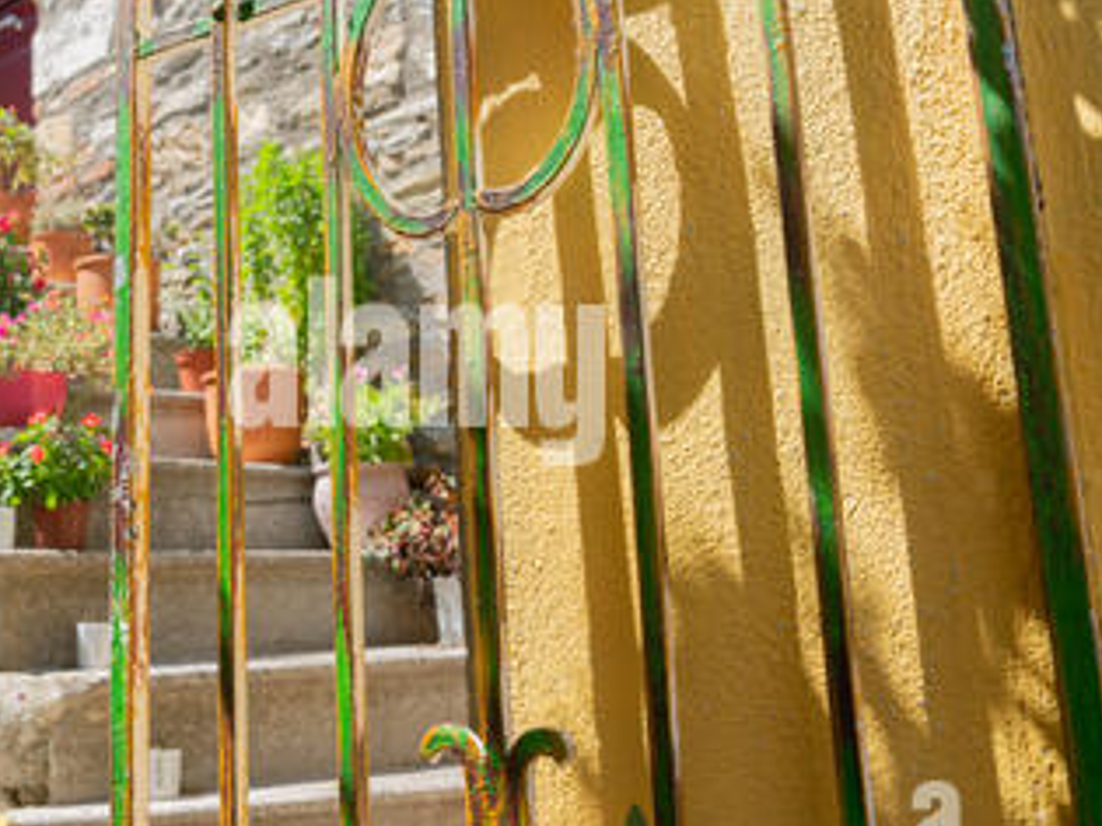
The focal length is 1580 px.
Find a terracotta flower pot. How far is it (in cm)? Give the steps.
Position in the image: (369, 495)
Edge pixels: (313, 512), (407, 481)
Span in pixels = √((407 - 313)² + (512 - 481)²) = 99 px
Actual span ≈ 27.3 cm
Distance from the camera = focal length × actual span / span in pixels = 1580 × 27.3 / 99 = 435.7 cm
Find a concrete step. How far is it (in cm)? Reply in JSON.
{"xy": [183, 722], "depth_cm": 341.4}
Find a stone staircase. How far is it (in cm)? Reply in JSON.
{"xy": [183, 666], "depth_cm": 356.1}
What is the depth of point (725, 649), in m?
2.200
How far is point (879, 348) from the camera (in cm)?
214.9
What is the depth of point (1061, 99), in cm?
208.3
